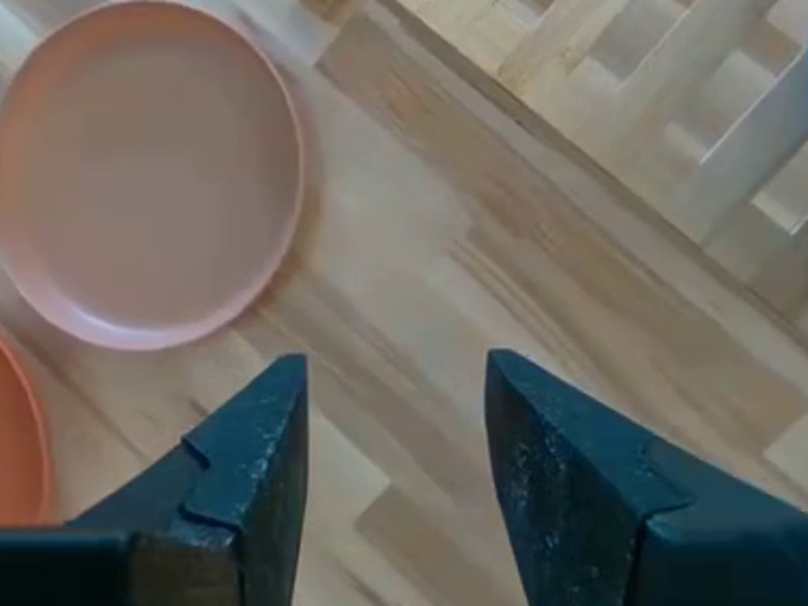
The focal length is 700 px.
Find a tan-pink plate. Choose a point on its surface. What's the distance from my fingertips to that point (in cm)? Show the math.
Where the fingertips would meet: at (400, 383), depth ≈ 10.9 cm
Tan-pink plate: at (145, 168), depth ≈ 38.7 cm
Forward = object depth - fingertip depth = 38.7 - 10.9 = 27.8 cm
Right of the fingertips ≈ -11.5 cm
Down from the fingertips ≈ -7.2 cm
Distance = √(forward² + right² + down²) = √(27.8² + (-11.5)² + (-7.2)²) = 30.9 cm
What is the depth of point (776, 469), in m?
0.322
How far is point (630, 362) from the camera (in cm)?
33.6
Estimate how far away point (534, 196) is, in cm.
34.5
